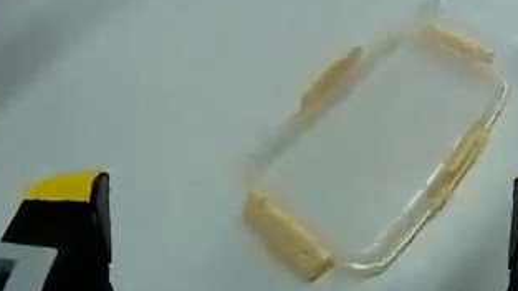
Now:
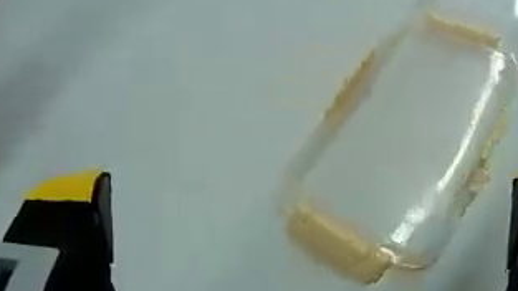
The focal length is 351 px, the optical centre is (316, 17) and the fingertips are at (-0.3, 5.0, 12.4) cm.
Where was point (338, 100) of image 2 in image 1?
[318, 87]
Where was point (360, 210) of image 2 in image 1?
[316, 207]
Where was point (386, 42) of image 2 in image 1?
[379, 46]
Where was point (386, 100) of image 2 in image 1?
[365, 102]
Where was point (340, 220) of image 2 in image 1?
[296, 214]
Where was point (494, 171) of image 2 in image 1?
[460, 186]
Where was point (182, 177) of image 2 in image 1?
[157, 150]
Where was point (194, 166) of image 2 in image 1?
[170, 140]
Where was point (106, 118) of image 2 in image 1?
[101, 83]
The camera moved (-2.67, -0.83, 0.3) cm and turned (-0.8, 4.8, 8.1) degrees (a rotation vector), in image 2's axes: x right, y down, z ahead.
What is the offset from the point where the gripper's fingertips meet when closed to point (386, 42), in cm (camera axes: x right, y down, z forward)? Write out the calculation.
In image 1: (379, 46)
Lens distortion: small
With the camera's turn undone = (379, 46) rotated by (0.8, -4.8, -8.1) degrees = (352, 34)
Shift in x = 352 - 386 = -34 px
Pixels from centre = 352 - 316 = 36 px
Depth = (focal length * move right - pixels from centre * move ahead) / shift = (351 * (-2.67) - 36 * 0.3) / (-34) = (-937.17 - 10.8) / (-34) = -947.97 / (-34) = 27.9 cm
Right of the camera = (x - centre x) * depth / focal length = (386 - 316) * 27.9 / 351 = 5.6 cm
Down from the camera = (y - centre y) * depth / focal length = (42 - 17) * 27.9 / 351 = 2.0 cm
From the fingertips = (right, down, depth) - fingertips = (5.6, 2.0, 27.9) - (-0.3, 5.0, 12.4) = (5.9, -3.0, 15.5) cm
Would the fingertips close on that exact spot? no
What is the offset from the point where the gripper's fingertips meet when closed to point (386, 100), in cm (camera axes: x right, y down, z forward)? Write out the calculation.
In image 1: (365, 102)
Lens distortion: small
With the camera's turn undone = (365, 102) rotated by (0.8, -4.8, -8.1) degrees = (346, 90)
Shift in x = 346 - 386 = -40 px
Pixels from centre = 346 - 316 = 30 px
Depth = (focal length * move right - pixels from centre * move ahead) / shift = (351 * (-2.67) - 30 * 0.3) / (-40) = (-937.17 - 9) / (-40) = -946.17 / (-40) = 23.7 cm
Right of the camera ≈ 4.9 cm
Down from the camera ≈ 5.8 cm
From the fingertips = (right, down, depth) - fingertips = (4.9, 5.8, 23.7) - (-0.3, 5.0, 12.4) = (5.2, 0.8, 11.3) cm
Would the fingertips close on that exact spot? no
